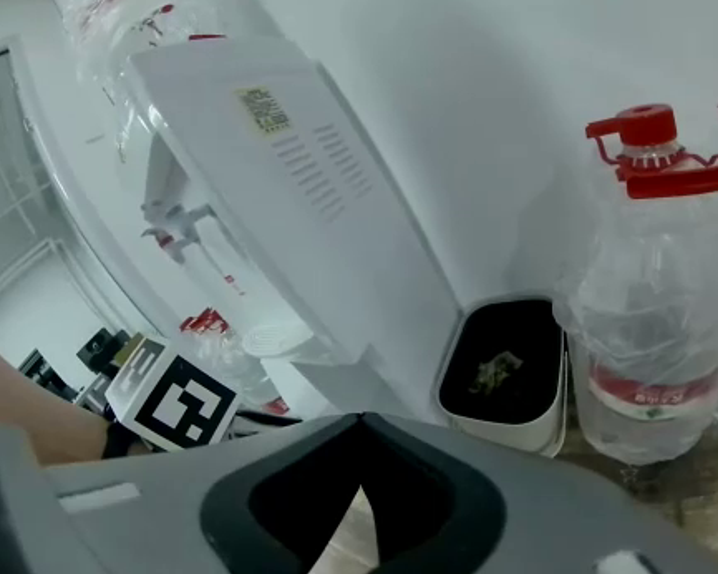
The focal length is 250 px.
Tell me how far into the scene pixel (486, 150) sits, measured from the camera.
34 centimeters or so.
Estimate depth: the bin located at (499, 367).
Looks like 41 centimeters.
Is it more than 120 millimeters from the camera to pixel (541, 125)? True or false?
True.
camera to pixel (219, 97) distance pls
Looks like 22 centimeters.
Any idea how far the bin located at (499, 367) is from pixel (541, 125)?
It's about 41 centimeters.
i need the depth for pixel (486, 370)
Looks like 42 centimeters.
